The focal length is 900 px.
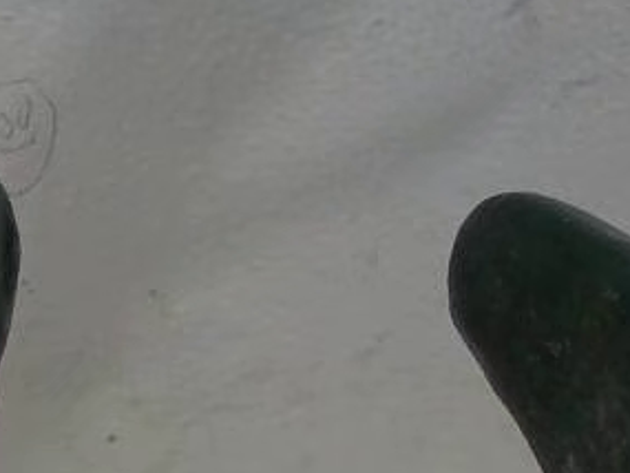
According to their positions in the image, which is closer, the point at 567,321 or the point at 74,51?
the point at 567,321

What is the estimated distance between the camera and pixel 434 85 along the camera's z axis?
0.252 m

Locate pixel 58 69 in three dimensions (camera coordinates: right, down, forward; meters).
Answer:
(-0.070, -0.046, 0.239)

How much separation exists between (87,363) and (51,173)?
8.2 centimetres

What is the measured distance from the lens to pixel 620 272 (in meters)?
0.083

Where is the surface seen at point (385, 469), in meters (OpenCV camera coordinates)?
(0.026, 0.089, 0.357)

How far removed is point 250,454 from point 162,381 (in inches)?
1.98

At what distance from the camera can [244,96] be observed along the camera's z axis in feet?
0.822

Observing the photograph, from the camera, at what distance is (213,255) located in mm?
286

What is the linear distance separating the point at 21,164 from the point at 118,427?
0.121m

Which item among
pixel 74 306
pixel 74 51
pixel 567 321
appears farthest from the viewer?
pixel 74 306

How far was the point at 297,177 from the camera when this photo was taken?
0.269 meters

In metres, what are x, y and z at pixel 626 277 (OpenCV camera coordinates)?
(0.026, 0.003, 0.082)

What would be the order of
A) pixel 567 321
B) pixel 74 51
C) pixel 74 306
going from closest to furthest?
pixel 567 321
pixel 74 51
pixel 74 306

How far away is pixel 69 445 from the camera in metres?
0.339

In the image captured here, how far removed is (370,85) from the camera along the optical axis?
25.1 centimetres

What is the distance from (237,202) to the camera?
0.274m

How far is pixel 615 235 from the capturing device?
90 millimetres

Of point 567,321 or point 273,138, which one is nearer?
point 567,321

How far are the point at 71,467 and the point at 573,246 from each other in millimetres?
296

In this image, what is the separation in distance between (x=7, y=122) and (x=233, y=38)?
0.229 ft

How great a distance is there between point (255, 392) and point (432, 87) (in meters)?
0.133
